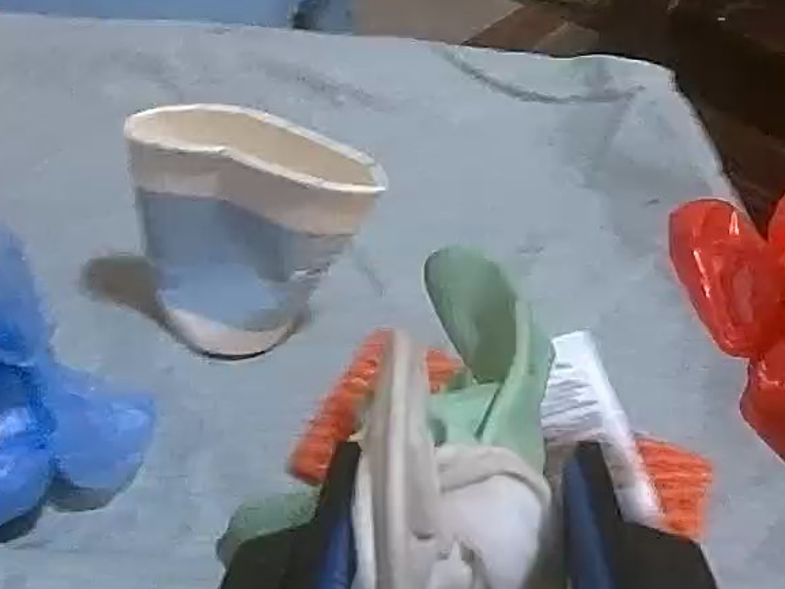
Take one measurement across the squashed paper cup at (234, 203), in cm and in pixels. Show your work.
True size ≈ 8.4 cm
Endpoints: (180, 337), (271, 114)
Apparent size = √((271 − 180)² + (337 − 114)²) = 241 px
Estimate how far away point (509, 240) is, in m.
0.376
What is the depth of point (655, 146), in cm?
42.5
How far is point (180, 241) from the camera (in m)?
0.270
